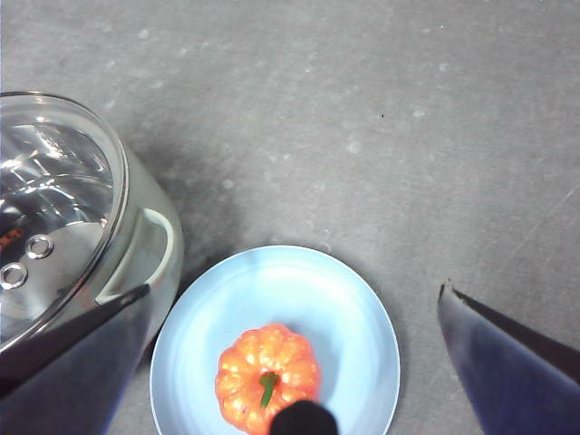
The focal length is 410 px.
- Locate a dark grey tabletop and estimate the distance from the camera (metres).
- (x=362, y=109), 0.481 meters
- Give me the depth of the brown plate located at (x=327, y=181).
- no brown plate visible
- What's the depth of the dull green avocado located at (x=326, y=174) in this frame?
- not found
- Say the depth of the plate located at (x=335, y=298).
- 0.365 meters
- Checking: how far is the pumpkin from my camera right now?
- 0.287 meters
